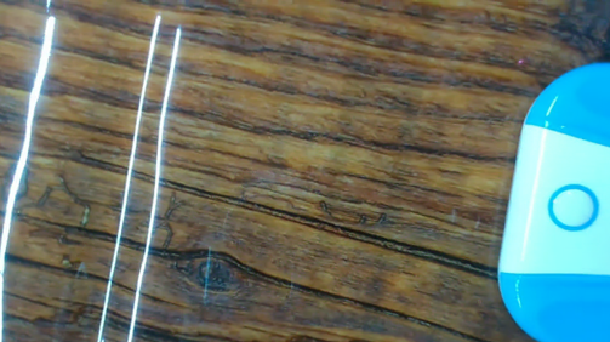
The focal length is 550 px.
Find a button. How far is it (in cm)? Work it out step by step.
Location: (573, 205)
Edge pixels: (556, 224), (590, 191)
Span in pixels = √((590 - 556)² + (224 - 191)²) = 47 px
Physical span ≈ 2.5 cm
Distance = focal length · physical span / span in pixels = 550 · 2.5 / 47 = 29.3 cm
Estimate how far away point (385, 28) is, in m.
0.34
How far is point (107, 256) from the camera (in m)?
0.34
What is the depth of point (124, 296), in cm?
34.7
